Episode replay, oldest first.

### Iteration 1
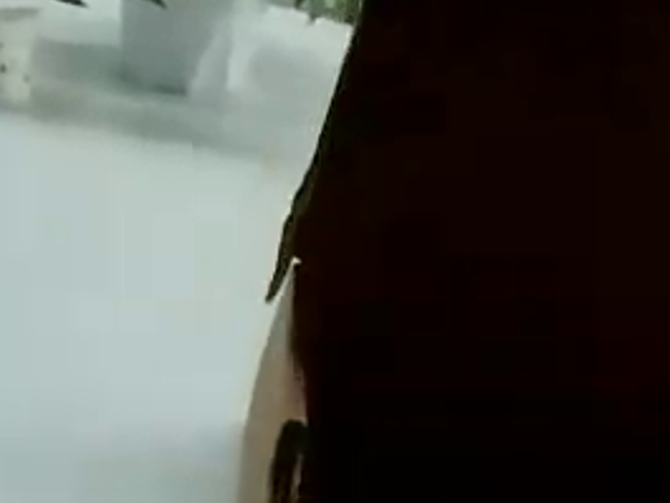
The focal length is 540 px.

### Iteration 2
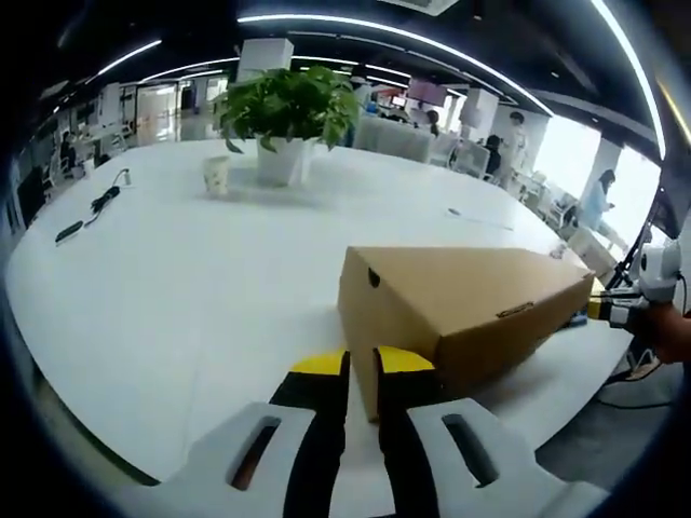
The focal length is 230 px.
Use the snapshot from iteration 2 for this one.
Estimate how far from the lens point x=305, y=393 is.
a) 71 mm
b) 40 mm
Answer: a)
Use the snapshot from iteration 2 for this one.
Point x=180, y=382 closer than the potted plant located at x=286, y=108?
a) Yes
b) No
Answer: a)
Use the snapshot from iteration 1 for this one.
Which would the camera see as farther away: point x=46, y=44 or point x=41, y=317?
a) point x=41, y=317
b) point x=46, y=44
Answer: b)
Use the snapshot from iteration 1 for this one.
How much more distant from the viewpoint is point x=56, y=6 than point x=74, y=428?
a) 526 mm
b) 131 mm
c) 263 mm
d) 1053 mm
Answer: a)
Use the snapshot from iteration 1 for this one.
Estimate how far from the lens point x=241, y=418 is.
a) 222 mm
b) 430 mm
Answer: a)
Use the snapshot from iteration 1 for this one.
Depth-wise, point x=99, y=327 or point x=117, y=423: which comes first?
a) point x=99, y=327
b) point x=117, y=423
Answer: b)
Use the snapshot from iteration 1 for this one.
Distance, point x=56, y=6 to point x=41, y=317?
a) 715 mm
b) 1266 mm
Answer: a)
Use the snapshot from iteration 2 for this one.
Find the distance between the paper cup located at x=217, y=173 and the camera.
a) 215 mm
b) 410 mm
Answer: b)
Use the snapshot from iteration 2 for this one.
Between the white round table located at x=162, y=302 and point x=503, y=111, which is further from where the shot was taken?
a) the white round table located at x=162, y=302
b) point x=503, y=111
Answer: b)
